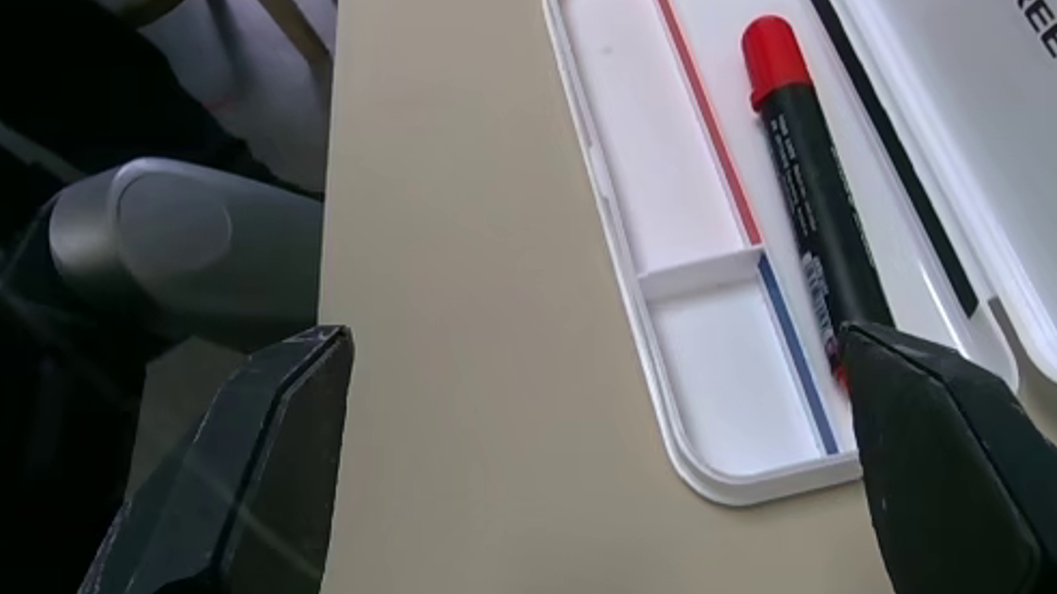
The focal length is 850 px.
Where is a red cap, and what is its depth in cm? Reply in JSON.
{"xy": [771, 50], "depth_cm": 25.7}
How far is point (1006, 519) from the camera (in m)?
0.08
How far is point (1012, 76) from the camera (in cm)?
20.5
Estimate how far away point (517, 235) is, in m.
0.25
